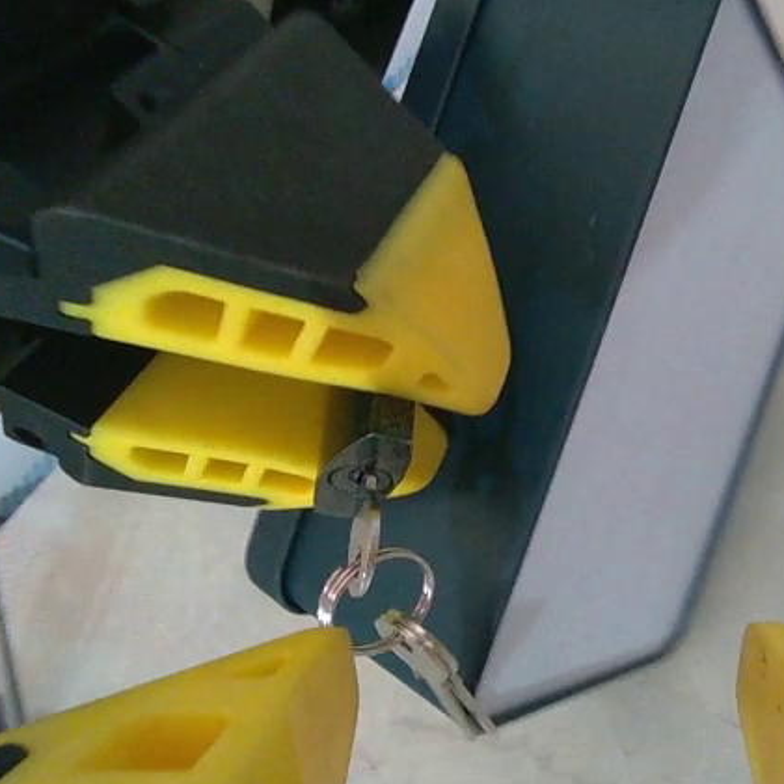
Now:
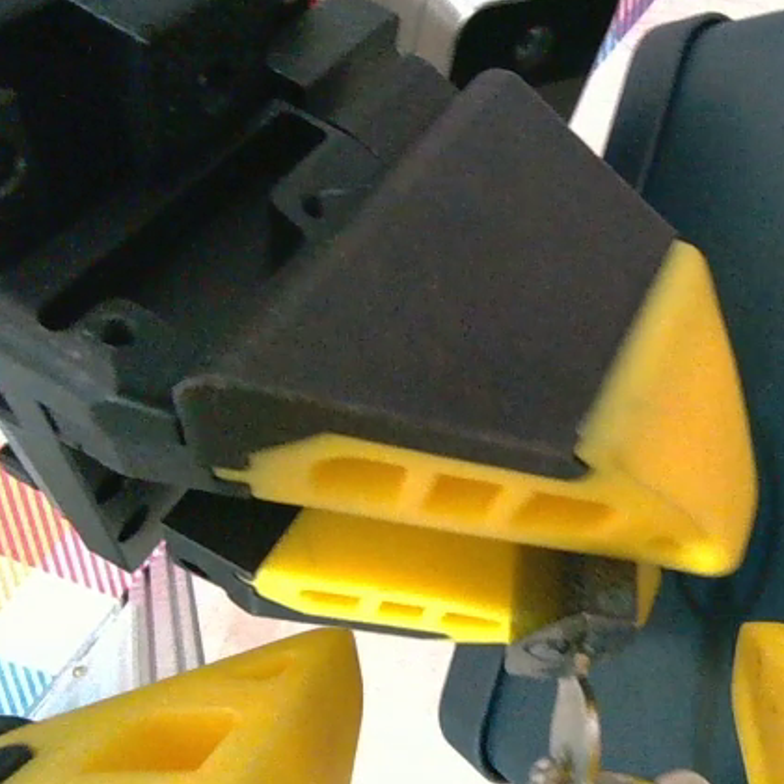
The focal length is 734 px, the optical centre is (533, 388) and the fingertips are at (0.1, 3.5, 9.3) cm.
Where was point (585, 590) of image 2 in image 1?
[372, 417]
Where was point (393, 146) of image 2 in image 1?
[215, 64]
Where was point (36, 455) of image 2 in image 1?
out of view
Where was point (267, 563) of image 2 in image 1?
[102, 419]
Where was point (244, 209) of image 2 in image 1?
[85, 100]
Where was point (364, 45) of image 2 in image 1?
out of view
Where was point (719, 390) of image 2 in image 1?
[478, 273]
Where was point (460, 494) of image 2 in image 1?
[270, 334]
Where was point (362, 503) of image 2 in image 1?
[188, 343]
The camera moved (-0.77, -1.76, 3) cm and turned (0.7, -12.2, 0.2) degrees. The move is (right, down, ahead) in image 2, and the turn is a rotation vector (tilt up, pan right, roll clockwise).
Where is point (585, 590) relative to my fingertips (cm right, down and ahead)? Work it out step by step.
Match in image 1: (372, 417)
Lens distortion: small
Without the rotation = (372, 417) rotated by (-0.7, 12.2, -0.2) degrees = (531, 426)
Parallax in y = 426 - 590 = -164 px
Pixels from centre = 426 - 388 = 38 px
Depth = (focal length * move down - pixels from centre * move ahead) / parallax = (734 * (-1.76) - 38 * 3) / (-164) = (-1291.84 - 114) / (-164) = -1405.84 / (-164) = 8.6 cm
Right of the camera = (x - centre x) * depth / focal length = (585 - 533) * 8.6 / 734 = 0.6 cm
Down from the camera = (y - centre y) * depth / focal length = (590 - 388) * 8.6 / 734 = 2.4 cm
From the fingertips = (right, down, depth) - fingertips = (0.6, 2.4, 8.6) - (0.1, 3.5, 9.3) = (0.5, -1.1, -0.7) cm
If I closed now, would that point be between the fingertips? maybe
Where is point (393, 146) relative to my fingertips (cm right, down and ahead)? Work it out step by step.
Match in image 1: (215, 64)
Lens distortion: small
Without the rotation = (215, 64) rotated by (-0.7, 12.2, -0.2) degrees = (387, 96)
Parallax in y = 96 - 146 = -50 px
Pixels from centre = 96 - 388 = -292 px
Depth = (focal length * move down - pixels from centre * move ahead) / parallax = (734 * (-1.76) - (-292) * 3) / (-50) = (-1291.84 - (-876)) / (-50) = -415.84 / (-50) = 8.3 cm
Right of the camera = (x - centre x) * depth / focal length = (393 - 533) * 8.3 / 734 = -1.6 cm
Down from the camera = (y - centre y) * depth / focal length = (146 - 388) * 8.3 / 734 = -2.7 cm
From the fingertips = (right, down, depth) - fingertips = (-1.6, -2.7, 8.3) - (0.1, 3.5, 9.3) = (-1.7, -6.2, -1.0) cm
If I closed now, would that point be between the fingertips? no
